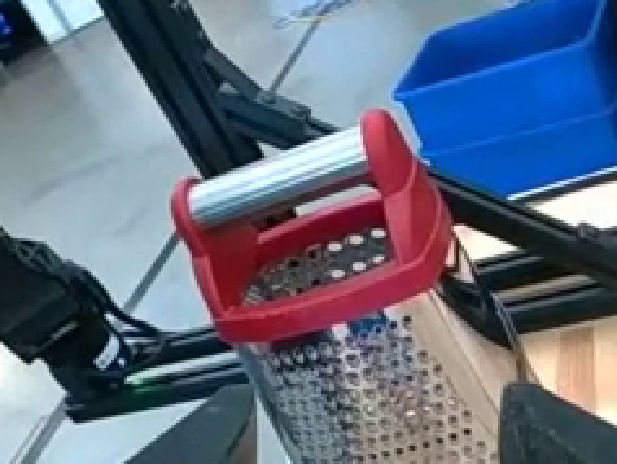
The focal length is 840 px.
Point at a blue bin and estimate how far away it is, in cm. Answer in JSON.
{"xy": [517, 71], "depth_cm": 204.1}
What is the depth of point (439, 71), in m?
2.469
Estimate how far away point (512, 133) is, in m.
2.130
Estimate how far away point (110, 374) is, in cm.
73.1
